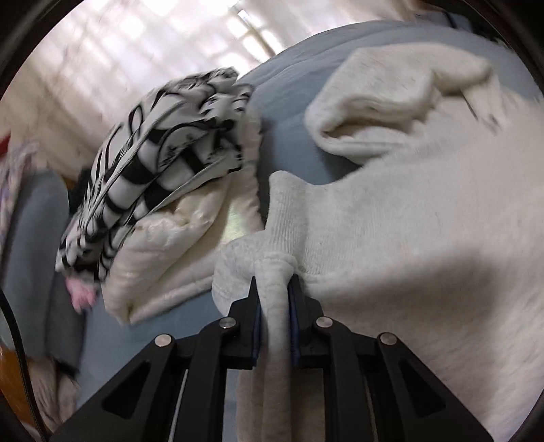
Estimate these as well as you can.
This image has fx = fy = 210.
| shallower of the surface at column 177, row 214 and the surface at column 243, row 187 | surface at column 177, row 214 |
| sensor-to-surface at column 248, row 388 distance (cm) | 8.6 |
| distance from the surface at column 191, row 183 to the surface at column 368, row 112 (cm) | 15.5 |
